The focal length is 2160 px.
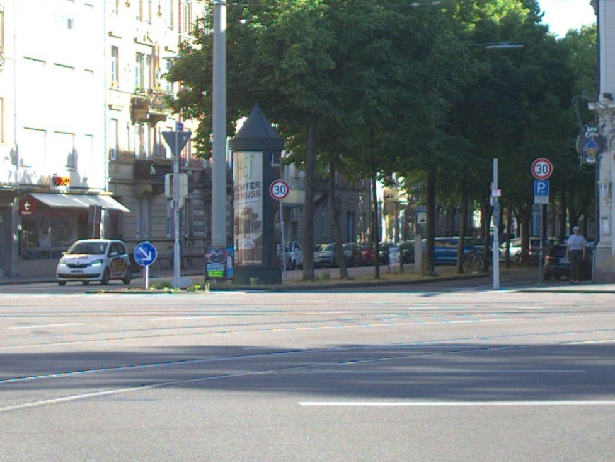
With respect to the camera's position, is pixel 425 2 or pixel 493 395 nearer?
pixel 493 395

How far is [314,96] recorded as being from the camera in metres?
67.6

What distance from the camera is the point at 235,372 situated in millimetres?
20195

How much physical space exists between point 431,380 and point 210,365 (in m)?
2.74

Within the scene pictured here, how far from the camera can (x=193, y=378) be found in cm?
1943

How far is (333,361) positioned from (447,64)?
4858 centimetres

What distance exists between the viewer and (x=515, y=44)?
3133 inches

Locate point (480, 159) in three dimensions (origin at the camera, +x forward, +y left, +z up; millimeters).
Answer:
(80095, -6384, 2623)

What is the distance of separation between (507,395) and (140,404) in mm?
3238

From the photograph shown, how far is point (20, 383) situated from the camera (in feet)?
61.9

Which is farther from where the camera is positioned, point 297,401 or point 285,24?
point 285,24

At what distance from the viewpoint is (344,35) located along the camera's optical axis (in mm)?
66269

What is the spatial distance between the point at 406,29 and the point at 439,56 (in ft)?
6.23

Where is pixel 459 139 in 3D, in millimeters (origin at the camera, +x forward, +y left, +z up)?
(79694, -5566, 3329)

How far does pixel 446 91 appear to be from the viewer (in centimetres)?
7643

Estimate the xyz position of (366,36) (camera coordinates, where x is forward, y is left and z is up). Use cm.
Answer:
(6883, -187, 611)

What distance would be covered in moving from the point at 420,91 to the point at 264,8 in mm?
5605

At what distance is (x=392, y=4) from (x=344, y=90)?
3153 mm

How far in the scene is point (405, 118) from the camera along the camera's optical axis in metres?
74.6

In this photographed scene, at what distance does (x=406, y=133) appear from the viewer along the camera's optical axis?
262ft

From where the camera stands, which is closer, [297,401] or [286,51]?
[297,401]
